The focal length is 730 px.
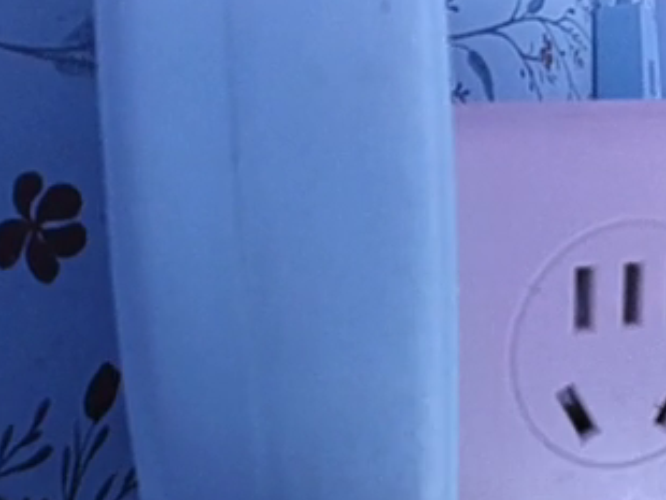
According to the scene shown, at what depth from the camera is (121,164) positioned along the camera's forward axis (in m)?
0.064

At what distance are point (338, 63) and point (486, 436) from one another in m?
0.046

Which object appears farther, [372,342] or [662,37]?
[662,37]

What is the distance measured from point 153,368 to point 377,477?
2.3 cm

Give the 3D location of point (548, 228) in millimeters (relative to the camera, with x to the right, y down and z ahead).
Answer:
(24, -2, 79)

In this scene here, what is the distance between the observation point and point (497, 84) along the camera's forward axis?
9.72 inches

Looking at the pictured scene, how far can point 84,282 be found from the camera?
4.38 inches

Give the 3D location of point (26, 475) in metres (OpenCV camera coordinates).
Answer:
(-0.047, 0.035, 0.102)

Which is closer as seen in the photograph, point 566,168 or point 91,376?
point 566,168

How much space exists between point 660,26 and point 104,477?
61.4 centimetres

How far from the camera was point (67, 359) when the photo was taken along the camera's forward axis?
0.109 meters

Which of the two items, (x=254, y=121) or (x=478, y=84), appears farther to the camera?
(x=478, y=84)

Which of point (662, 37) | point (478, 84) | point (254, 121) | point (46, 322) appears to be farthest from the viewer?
point (662, 37)

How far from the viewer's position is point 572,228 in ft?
0.259

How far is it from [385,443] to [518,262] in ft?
0.088

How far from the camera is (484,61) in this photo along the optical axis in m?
0.237

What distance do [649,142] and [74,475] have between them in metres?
0.098

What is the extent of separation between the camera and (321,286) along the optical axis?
6.3cm

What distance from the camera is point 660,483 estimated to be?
3.39 inches

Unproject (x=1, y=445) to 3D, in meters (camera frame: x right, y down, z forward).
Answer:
(-0.049, 0.029, 0.099)

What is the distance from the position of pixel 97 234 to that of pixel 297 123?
62mm

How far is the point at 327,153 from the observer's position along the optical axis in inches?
2.46

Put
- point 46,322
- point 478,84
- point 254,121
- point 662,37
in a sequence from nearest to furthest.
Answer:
point 254,121, point 46,322, point 478,84, point 662,37
